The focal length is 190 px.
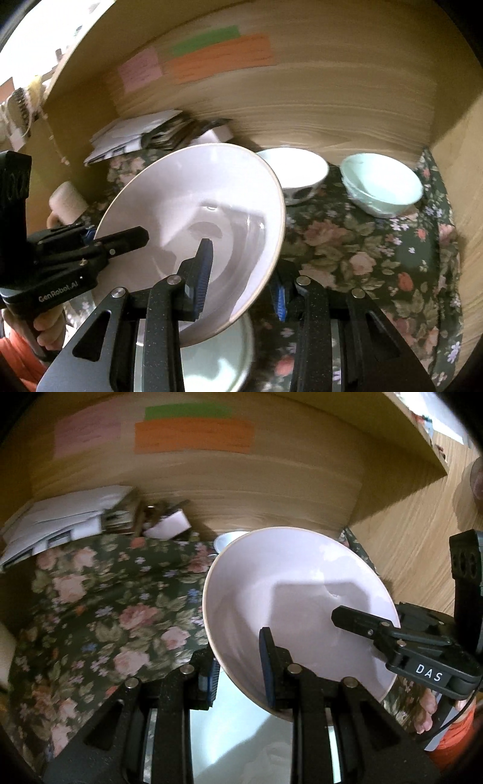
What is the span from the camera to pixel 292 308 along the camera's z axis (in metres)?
0.065

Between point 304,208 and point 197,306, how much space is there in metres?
0.243

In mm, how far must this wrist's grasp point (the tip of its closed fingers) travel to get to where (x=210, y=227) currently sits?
37

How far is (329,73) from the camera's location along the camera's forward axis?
22.6 cm

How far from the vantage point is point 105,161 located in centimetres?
42.5

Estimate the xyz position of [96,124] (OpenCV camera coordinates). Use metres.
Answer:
(-0.390, -0.209, 0.380)

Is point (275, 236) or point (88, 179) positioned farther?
point (88, 179)

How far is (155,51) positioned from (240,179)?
1.248ft

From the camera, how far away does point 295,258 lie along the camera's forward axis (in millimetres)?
219

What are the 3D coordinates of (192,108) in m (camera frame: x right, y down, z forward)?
(-0.096, -0.200, 0.368)

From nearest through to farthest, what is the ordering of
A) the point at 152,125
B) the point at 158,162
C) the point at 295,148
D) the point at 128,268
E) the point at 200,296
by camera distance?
the point at 200,296, the point at 128,268, the point at 158,162, the point at 152,125, the point at 295,148

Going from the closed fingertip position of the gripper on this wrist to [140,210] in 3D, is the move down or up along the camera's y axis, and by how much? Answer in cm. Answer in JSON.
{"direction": "up", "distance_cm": 2.5}

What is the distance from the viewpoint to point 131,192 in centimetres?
16.2

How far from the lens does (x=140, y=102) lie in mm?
392

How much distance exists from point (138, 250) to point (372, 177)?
0.366 meters

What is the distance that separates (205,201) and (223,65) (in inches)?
10.75

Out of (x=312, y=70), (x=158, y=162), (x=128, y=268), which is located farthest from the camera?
(x=312, y=70)

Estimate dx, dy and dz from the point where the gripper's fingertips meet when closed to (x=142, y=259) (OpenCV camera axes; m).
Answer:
(-0.084, 0.017, 0.013)

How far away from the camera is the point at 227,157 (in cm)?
14.5

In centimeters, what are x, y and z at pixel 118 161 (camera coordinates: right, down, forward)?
(-25.1, -8.2, 33.6)

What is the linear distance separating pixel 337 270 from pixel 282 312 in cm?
16.3

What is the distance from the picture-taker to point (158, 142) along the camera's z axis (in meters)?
0.320

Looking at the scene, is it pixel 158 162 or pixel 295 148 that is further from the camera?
pixel 295 148

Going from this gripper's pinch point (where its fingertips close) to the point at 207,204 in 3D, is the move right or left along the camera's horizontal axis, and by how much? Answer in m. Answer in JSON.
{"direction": "left", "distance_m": 0.027}

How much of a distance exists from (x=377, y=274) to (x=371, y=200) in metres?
0.094

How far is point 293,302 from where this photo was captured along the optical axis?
0.222ft

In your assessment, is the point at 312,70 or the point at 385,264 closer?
the point at 385,264
